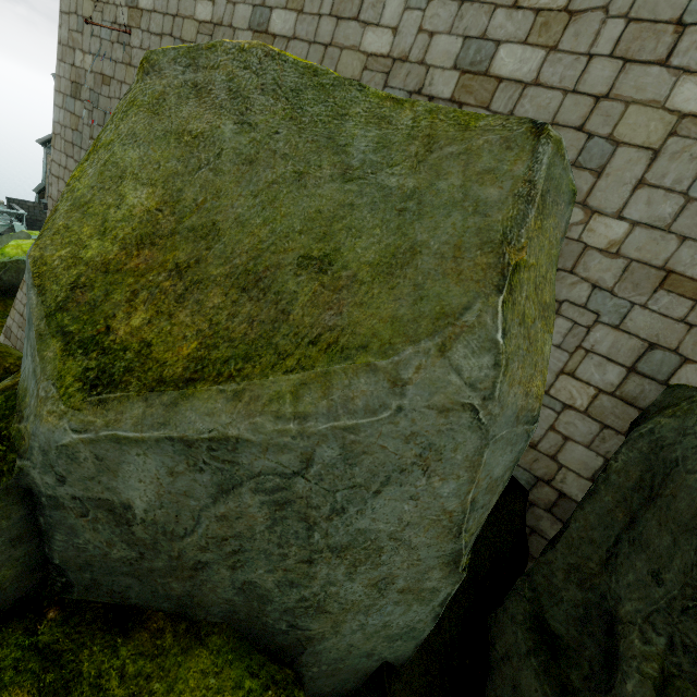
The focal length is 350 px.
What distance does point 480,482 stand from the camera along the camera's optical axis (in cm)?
208

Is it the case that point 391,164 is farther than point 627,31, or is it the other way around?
point 627,31

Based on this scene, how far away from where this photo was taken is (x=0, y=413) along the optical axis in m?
2.06

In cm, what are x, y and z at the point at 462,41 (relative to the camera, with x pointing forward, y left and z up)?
(441, -144, 388)

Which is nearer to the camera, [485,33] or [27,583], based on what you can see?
[27,583]

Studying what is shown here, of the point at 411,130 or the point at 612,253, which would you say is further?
the point at 612,253

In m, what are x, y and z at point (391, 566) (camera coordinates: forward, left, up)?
(2.28, -0.28, -1.43)

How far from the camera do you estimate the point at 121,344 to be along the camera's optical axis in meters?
2.01

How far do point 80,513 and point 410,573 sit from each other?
206cm

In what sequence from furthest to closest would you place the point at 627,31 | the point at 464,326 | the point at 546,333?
the point at 627,31, the point at 546,333, the point at 464,326

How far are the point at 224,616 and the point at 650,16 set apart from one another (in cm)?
659

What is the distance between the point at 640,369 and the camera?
156 inches

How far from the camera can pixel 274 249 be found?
2227 millimetres

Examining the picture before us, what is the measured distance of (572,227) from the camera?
410 cm

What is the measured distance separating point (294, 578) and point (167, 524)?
33.8 inches

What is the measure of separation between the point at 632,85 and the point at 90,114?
11.1 meters

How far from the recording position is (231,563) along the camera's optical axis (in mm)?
2176

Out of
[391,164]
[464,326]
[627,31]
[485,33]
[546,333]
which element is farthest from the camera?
[485,33]

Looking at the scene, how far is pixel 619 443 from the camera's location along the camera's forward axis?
13.6ft

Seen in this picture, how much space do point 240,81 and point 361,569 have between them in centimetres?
347

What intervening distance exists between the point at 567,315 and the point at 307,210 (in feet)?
11.7

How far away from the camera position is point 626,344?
3.99m

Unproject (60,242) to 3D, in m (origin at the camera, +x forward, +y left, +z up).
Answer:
(2.26, 1.87, 0.69)
